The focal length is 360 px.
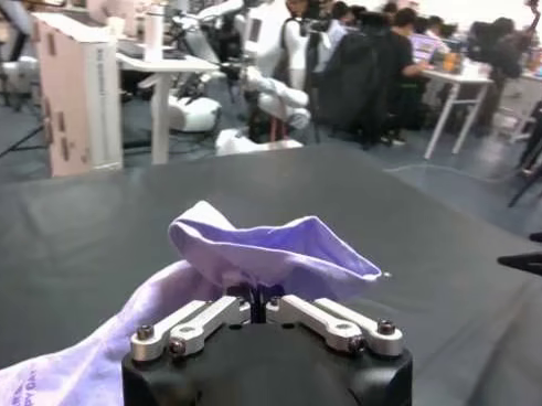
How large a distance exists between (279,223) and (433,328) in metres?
0.237

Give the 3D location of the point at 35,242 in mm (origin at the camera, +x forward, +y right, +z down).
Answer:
(411, -282, 47)

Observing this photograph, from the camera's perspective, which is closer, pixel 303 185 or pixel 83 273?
pixel 83 273

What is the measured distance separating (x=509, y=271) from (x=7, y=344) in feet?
2.022

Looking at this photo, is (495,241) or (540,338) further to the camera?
(495,241)

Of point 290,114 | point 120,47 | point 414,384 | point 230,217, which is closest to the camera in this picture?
point 414,384

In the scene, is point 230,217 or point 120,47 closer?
point 230,217

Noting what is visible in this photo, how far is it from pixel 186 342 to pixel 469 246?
21.71 inches

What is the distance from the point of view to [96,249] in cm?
42.0

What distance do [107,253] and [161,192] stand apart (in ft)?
0.526

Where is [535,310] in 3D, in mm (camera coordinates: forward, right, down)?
(474, 327, 133)

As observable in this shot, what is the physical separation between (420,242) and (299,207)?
0.188 m

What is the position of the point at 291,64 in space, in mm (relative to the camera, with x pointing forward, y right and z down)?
(1868, 103, -706)

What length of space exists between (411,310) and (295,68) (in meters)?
1.654

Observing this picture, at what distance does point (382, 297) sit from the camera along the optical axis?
0.444m

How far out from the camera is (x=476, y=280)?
50.5cm

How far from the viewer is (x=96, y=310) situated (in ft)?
1.136

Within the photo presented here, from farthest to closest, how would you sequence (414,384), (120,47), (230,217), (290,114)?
(290,114) → (120,47) → (230,217) → (414,384)

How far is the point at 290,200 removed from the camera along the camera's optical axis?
61.0cm

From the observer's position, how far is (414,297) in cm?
45.5

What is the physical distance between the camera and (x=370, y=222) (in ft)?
1.952

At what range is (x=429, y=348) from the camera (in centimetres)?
38.7

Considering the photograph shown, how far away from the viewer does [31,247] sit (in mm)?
402
